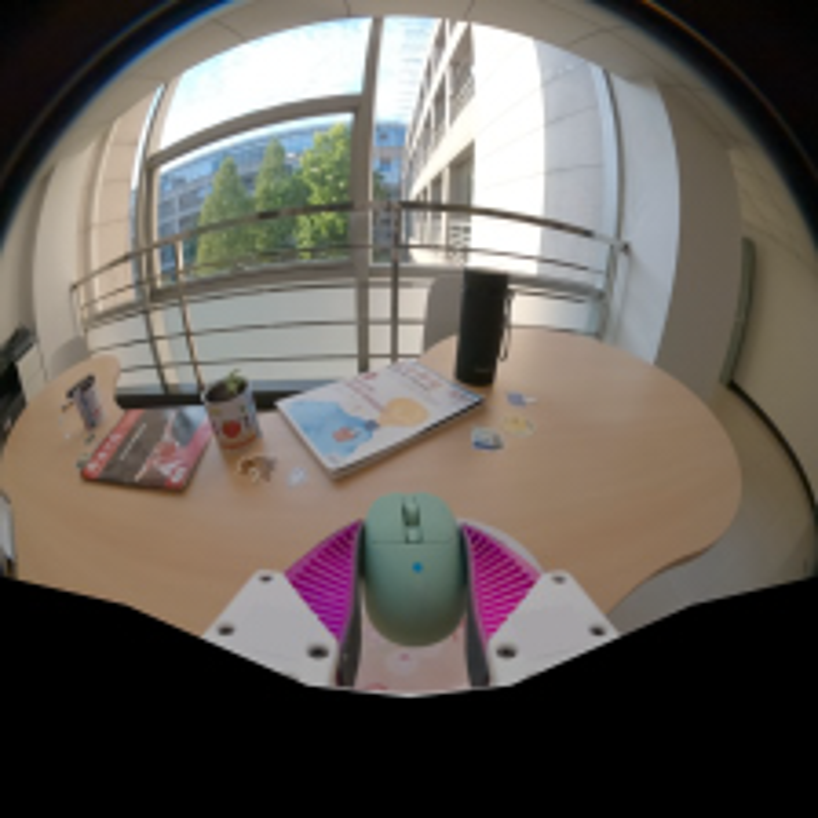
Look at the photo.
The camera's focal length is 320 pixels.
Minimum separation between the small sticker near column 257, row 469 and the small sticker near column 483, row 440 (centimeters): 27.6 centimeters
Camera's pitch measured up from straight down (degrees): 58 degrees
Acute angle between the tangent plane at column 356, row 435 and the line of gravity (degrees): 89 degrees
